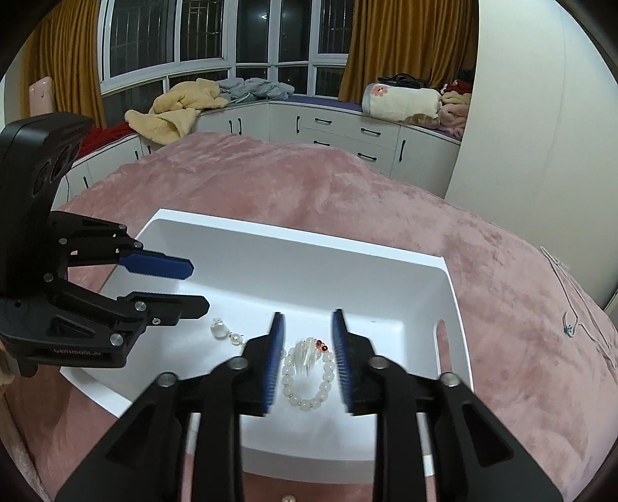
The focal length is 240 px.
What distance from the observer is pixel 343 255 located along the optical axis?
19.9 cm

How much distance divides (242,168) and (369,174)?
283 millimetres

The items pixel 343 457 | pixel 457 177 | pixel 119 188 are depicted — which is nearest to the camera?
pixel 343 457

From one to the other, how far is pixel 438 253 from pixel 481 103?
766 mm

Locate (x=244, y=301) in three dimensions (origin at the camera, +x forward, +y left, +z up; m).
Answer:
(0.258, 0.072, -0.050)

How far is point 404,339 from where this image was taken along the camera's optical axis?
24.2 centimetres

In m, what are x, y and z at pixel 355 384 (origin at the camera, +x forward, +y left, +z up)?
(0.072, -0.016, -0.044)

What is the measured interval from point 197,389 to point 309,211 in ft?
1.115

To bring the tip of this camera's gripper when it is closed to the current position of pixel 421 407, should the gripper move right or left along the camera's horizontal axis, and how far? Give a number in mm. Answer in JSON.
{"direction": "right", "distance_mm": 38}

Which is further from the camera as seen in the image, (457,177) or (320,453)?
(457,177)

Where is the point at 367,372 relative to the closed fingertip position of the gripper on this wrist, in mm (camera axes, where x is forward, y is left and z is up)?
(-53, -20, -5)

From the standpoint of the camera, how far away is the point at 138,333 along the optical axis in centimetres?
9.7

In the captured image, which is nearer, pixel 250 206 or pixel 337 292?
pixel 337 292

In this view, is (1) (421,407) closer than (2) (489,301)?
Yes

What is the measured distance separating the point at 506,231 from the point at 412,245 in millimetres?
309

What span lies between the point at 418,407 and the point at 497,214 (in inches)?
42.65

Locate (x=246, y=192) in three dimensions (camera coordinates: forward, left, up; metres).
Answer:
(0.357, 0.099, 0.102)

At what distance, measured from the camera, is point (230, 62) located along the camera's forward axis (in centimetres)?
158.9

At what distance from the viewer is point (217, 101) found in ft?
4.118

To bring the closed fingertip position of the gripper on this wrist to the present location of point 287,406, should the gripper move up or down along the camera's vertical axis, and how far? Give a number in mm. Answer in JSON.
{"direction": "down", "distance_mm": 100}

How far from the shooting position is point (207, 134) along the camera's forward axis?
0.774 meters

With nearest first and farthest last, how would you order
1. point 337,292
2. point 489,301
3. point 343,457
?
point 343,457, point 337,292, point 489,301

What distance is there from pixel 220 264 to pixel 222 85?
2.108 m

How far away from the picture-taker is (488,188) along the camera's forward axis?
75.1 cm

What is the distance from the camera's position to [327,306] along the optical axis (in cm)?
25.3

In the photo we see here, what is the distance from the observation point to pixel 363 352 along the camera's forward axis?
89 mm

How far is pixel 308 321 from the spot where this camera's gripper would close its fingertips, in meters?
0.127
